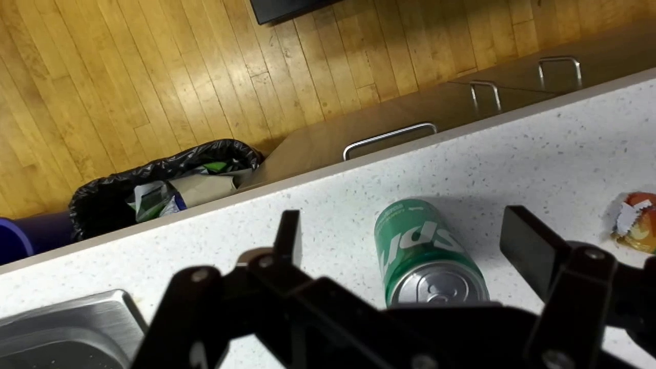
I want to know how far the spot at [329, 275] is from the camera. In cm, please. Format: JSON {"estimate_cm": 31.7}
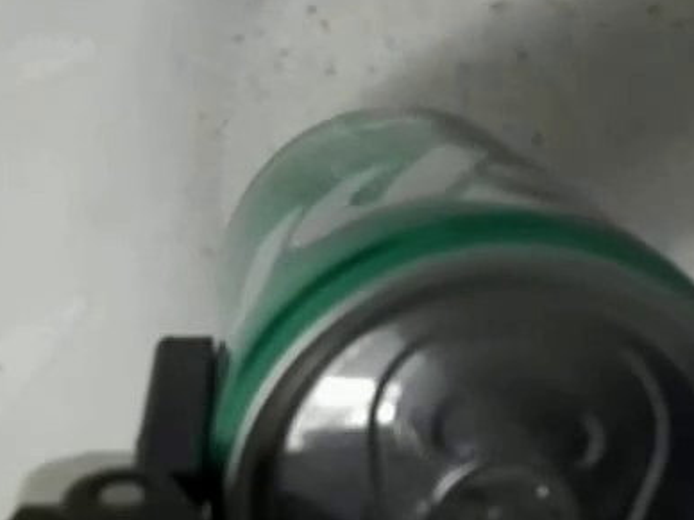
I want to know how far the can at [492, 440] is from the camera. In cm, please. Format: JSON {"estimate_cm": 13.3}
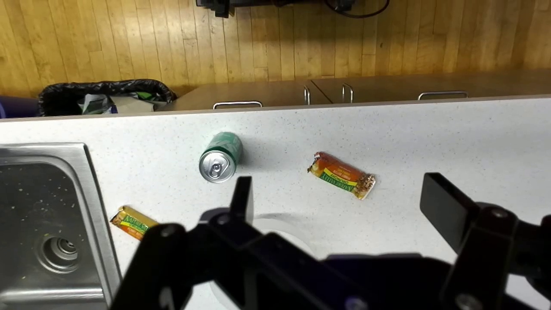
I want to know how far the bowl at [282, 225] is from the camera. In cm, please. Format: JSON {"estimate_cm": 60.3}
